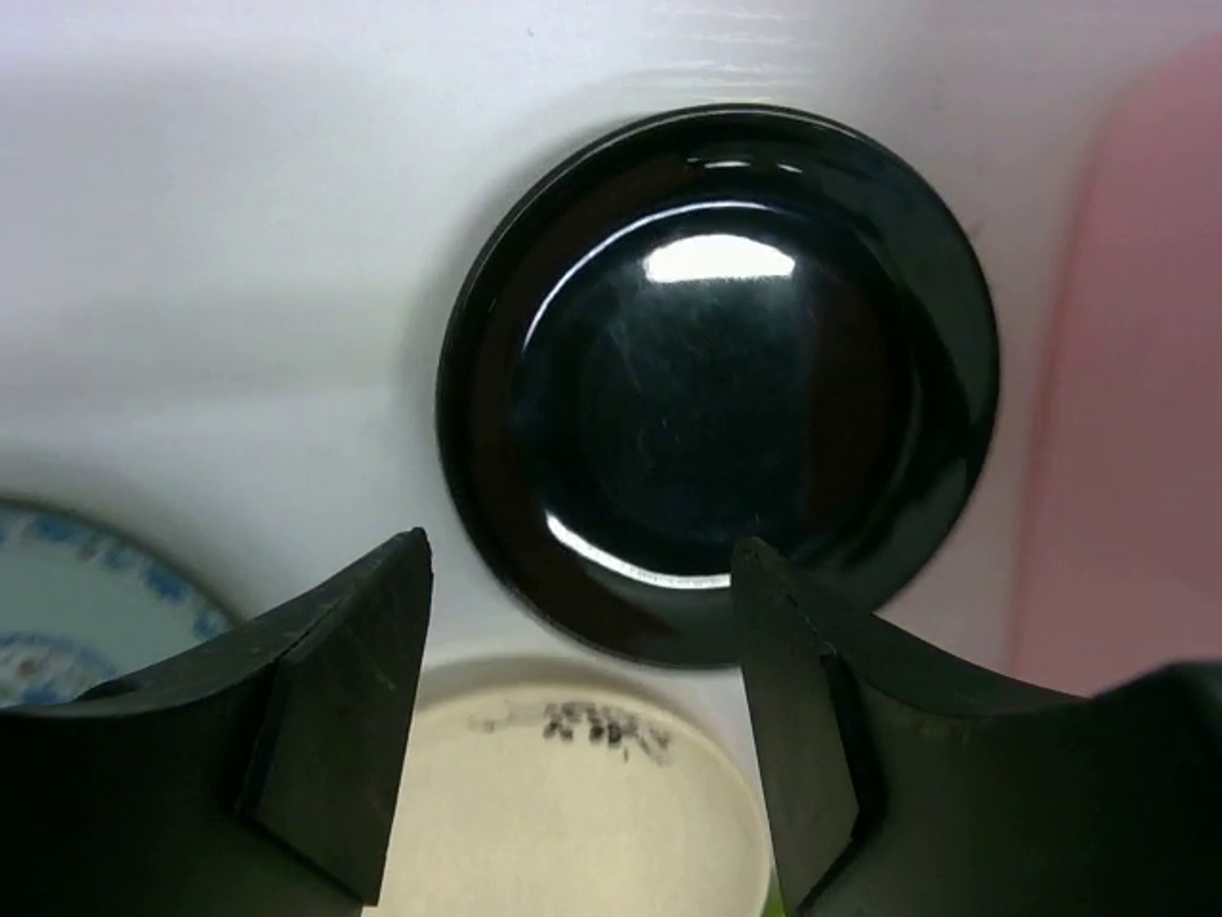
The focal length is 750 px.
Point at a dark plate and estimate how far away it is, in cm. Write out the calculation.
Pixel: (722, 333)
Opposite edges: (448, 483), (983, 280)
Span in pixels = sqrt((983 - 448)^2 + (483 - 280)^2) = 572 px
True span ≈ 14.8 cm
Distance from the camera = focal length * true span / span in pixels = 750 * 14.8 / 572 = 19.4 cm
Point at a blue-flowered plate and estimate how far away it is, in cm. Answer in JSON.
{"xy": [96, 610], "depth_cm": 19.9}
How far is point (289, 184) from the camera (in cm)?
17.8
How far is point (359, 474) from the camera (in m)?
0.200
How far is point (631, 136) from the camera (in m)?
0.171
